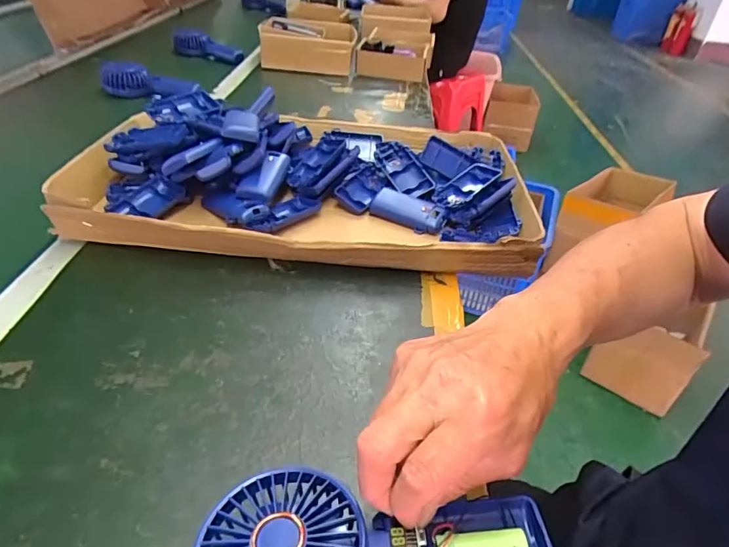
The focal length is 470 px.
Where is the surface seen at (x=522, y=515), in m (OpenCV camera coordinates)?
(0.091, 0.140, 0.272)

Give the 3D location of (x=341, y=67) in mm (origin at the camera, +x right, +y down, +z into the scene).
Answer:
(-51, -469, 1073)

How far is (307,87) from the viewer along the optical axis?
108.1 centimetres

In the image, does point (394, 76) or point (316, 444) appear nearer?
point (316, 444)

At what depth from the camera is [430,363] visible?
9.78 inches

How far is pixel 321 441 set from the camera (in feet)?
1.125

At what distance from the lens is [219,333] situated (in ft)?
1.362

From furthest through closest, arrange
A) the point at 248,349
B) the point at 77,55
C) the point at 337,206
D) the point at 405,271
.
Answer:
the point at 77,55
the point at 337,206
the point at 405,271
the point at 248,349

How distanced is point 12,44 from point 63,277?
131.3 cm

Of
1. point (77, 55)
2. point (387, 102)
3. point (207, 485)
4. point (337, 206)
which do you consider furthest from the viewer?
point (77, 55)

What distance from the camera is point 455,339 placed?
276 millimetres

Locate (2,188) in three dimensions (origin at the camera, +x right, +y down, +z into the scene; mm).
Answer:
(-557, -131, 728)

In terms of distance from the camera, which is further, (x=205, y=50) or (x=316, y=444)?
(x=205, y=50)

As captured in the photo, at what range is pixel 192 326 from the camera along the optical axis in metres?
0.423

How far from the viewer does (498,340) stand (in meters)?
0.271

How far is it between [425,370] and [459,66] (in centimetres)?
204.1

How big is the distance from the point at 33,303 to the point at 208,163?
22.5 cm

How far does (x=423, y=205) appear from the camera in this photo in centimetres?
57.3

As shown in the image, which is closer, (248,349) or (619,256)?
(619,256)

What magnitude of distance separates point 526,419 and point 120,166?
20.91 inches

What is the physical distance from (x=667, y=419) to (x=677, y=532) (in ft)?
3.833

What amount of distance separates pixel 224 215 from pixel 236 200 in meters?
0.022

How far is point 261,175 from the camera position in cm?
55.9
